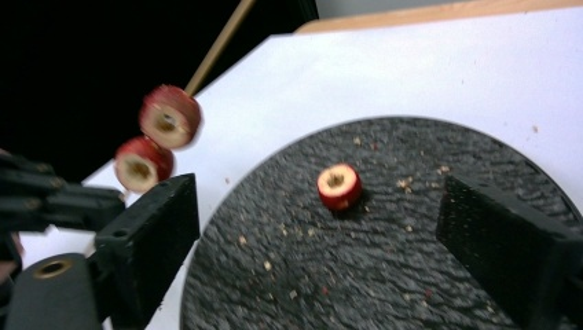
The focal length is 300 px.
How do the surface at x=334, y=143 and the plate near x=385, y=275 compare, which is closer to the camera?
The plate near x=385, y=275.

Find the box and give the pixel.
Not found.

